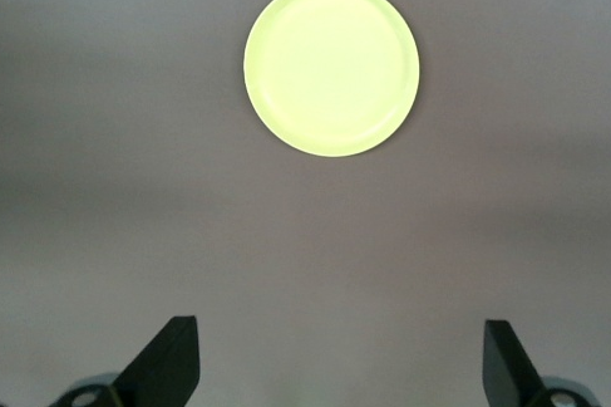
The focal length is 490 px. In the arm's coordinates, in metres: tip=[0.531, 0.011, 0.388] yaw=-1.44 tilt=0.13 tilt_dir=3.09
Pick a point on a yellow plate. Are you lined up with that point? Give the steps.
Yellow plate: at (331, 62)
Where the gripper would land: (373, 124)
Offset right in the image ≈ -0.044 m
Offset up in the image ≈ 0.067 m
Image right, in the arm's axes = (cos(yaw), sin(yaw)) = (cos(-1.44), sin(-1.44)) = (0.130, -0.991)
Image up, in the arm's axes = (-sin(yaw), cos(yaw)) = (0.991, 0.130)
Move = offset right × image right + offset up × image up = -0.044 × (0.130, -0.991) + 0.067 × (0.991, 0.130) = (0.061, 0.052) m
Goal = tip + move = (0.531, 0.011) + (0.061, 0.052) = (0.592, 0.063) m
Distance to move = √(0.061² + 0.052²) = 0.080 m
Lined up (within 0.02 m)? 0.080 ≥ 0.02, so no
